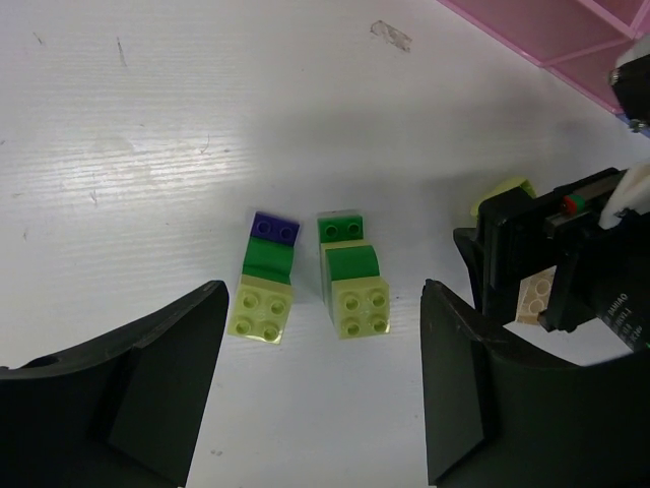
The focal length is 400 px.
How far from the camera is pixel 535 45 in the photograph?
26.9cm

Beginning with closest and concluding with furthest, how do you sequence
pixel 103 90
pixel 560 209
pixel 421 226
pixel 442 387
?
pixel 442 387 → pixel 560 209 → pixel 103 90 → pixel 421 226

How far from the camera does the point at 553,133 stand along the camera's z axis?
301 mm

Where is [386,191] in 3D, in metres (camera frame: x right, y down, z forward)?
(0.045, -0.041, 0.291)

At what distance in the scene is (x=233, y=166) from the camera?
0.271 meters

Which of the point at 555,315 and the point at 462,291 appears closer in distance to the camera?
the point at 555,315

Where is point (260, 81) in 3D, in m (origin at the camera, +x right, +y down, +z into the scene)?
(-0.043, -0.109, 0.262)

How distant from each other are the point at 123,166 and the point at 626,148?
37.6 cm

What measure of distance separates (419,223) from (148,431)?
245mm

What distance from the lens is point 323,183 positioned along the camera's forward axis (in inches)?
11.13

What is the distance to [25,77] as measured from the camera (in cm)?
24.1

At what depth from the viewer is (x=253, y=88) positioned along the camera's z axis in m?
0.262

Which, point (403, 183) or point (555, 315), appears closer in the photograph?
point (555, 315)

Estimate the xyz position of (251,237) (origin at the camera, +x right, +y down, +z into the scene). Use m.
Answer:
(-0.050, -0.007, 0.272)

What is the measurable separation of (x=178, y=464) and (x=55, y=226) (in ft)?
0.716

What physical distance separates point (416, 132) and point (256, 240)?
137 mm

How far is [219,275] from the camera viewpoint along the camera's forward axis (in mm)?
285

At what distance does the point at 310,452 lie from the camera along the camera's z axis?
12.92 inches

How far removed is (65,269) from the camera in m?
0.268

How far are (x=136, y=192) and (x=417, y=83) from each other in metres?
0.206

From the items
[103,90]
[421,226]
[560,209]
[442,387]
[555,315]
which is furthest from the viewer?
[421,226]

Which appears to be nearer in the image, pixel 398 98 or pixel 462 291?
pixel 398 98

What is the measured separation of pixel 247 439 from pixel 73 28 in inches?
12.18
